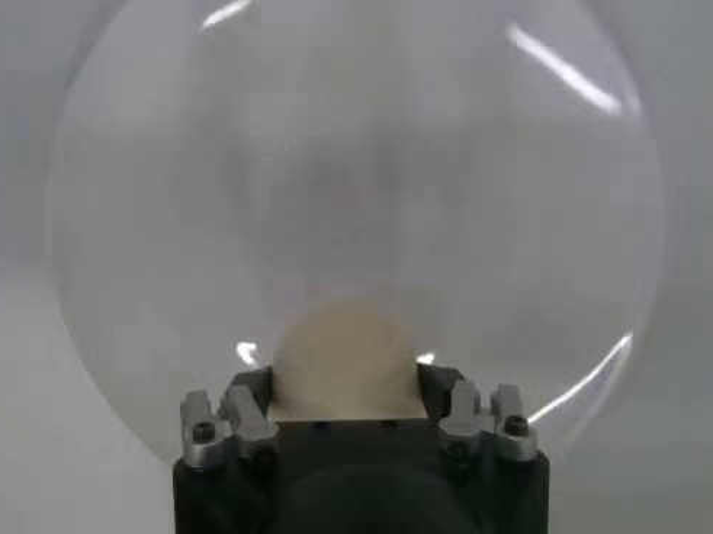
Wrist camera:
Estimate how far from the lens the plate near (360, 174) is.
Roughly 10.5 inches.
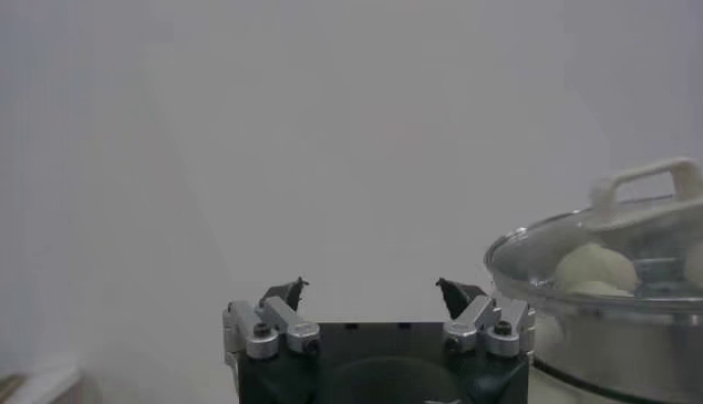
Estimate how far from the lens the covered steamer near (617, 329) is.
Roughly 8.9 inches.
